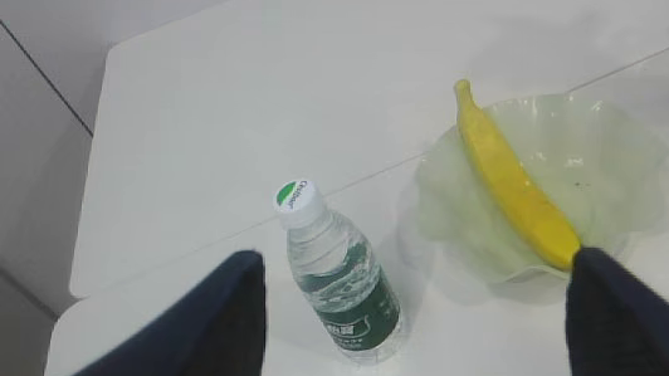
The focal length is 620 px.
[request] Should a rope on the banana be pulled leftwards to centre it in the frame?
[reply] yes
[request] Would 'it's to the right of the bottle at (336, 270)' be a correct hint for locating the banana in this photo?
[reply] yes
